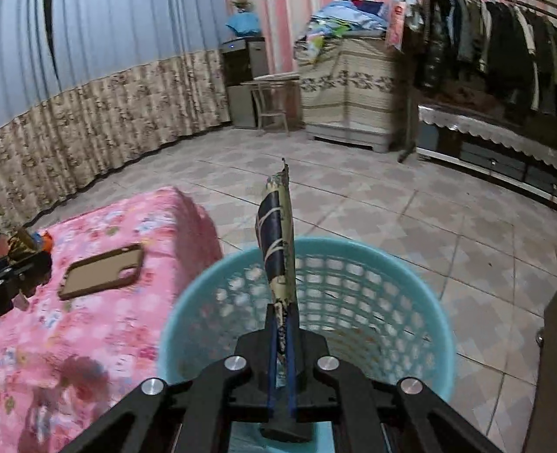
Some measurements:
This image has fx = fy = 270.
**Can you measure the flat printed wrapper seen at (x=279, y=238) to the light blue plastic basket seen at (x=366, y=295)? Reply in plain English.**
It's about 204 mm.

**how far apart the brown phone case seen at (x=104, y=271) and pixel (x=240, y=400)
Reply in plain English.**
I'd say 346 mm.

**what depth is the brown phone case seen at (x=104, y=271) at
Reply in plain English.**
Somewhere near 318 mm.

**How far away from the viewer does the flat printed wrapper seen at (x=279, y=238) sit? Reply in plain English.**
123 mm or so.

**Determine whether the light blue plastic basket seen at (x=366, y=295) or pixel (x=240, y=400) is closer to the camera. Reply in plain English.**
That's pixel (x=240, y=400).

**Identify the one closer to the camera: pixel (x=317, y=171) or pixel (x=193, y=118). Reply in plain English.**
Pixel (x=317, y=171), by the look of it.

